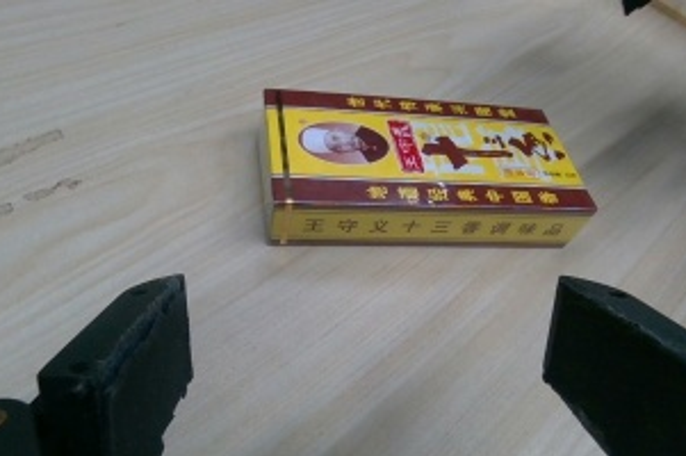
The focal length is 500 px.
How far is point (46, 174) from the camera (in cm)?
18.2
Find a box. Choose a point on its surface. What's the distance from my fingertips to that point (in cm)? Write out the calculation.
Where the fingertips would meet: at (368, 306), depth ≈ 11.4 cm
Box: at (390, 169), depth ≈ 17.6 cm
Ahead = object depth - fingertip depth = 17.6 - 11.4 = 6.2 cm
Right of the fingertips ≈ 1.3 cm
Down from the fingertips ≈ -4.4 cm
Straight-line distance = sqrt(ahead^2 + right^2 + down^2) = sqrt(6.2^2 + 1.3^2 + (-4.4)^2) = 7.7 cm
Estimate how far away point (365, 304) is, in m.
0.173
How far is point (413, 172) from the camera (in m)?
0.177
